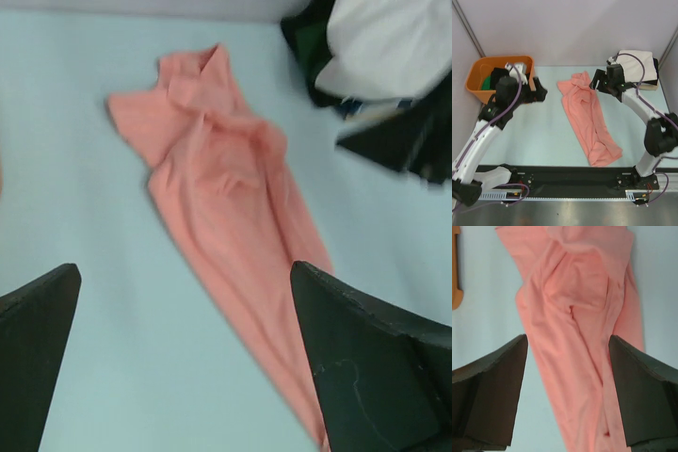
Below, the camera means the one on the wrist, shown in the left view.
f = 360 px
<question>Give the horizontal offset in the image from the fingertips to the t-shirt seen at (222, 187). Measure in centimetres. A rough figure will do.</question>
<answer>right by 5</answer>
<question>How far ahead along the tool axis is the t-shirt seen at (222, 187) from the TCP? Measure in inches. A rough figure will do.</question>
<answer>11</answer>
